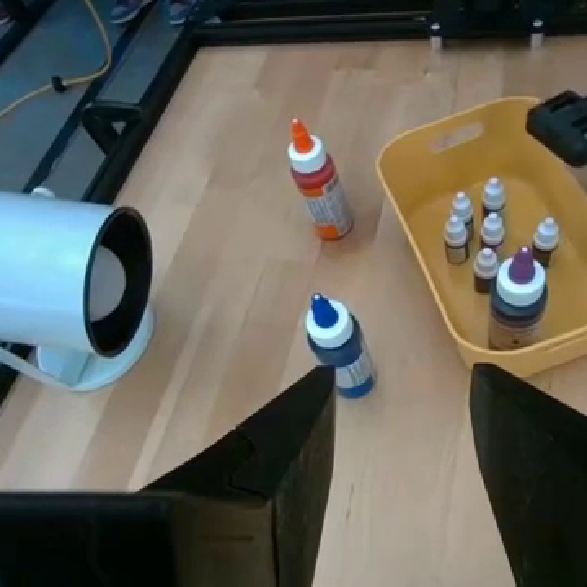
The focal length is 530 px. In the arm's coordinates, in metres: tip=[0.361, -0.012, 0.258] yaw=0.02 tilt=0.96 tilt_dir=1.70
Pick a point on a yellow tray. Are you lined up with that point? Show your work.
Yellow tray: pixel (470, 147)
Where the gripper would land if it went straight down: (446, 570)
Error right in the picture ≈ 0.050 m
Error up in the picture ≈ 0.298 m
Picture right, in the arm's axes = (cos(yaw), sin(yaw)) = (cos(0.02), sin(0.02)) = (1.000, 0.020)
Picture up, in the arm's axes = (-sin(yaw), cos(yaw)) = (-0.020, 1.000)
Move = error right · picture right + error up · picture up = 0.050 · (1.000, 0.020) + 0.298 · (-0.020, 1.000) = (0.044, 0.299) m
New position = tip + move = (0.361, -0.012) + (0.044, 0.299) = (0.405, 0.287) m
Distance to move = √(0.044² + 0.299²) = 0.302 m
Lined up (within 0.02 m)? 0.302 ≥ 0.02, so no
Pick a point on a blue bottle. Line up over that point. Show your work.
Blue bottle: pixel (331, 328)
Where the gripper would land if it went straight down: (446, 570)
Error right in the picture ≈ -0.054 m
Error up in the picture ≈ 0.120 m
Picture right, in the arm's axes = (cos(yaw), sin(yaw)) = (cos(0.02), sin(0.02)) = (1.000, 0.020)
Picture up, in the arm's axes = (-sin(yaw), cos(yaw)) = (-0.020, 1.000)
Move = error right · picture right + error up · picture up = -0.054 · (1.000, 0.020) + 0.120 · (-0.020, 1.000) = (-0.056, 0.119) m
New position = tip + move = (0.361, -0.012) + (-0.056, 0.119) = (0.305, 0.107) m
Distance to move = √((-0.056)² + 0.119²) = 0.132 m
Lined up already (within 0.02 m)? 0.132 ≥ 0.02, so no
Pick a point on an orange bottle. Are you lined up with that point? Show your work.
Orange bottle: pixel (313, 172)
Where the gripper would land if it went straight down: (446, 570)
Error right in the picture ≈ -0.073 m
Error up in the picture ≈ 0.266 m
Picture right, in the arm's axes = (cos(yaw), sin(yaw)) = (cos(0.02), sin(0.02)) = (1.000, 0.020)
Picture up, in the arm's axes = (-sin(yaw), cos(yaw)) = (-0.020, 1.000)
Move = error right · picture right + error up · picture up = -0.073 · (1.000, 0.020) + 0.266 · (-0.020, 1.000) = (-0.078, 0.265) m
New position = tip + move = (0.361, -0.012) + (-0.078, 0.265) = (0.283, 0.253) m
Distance to move = √((-0.078)² + 0.265²) = 0.276 m
Lined up (within 0.02 m)? 0.276 ≥ 0.02, so no
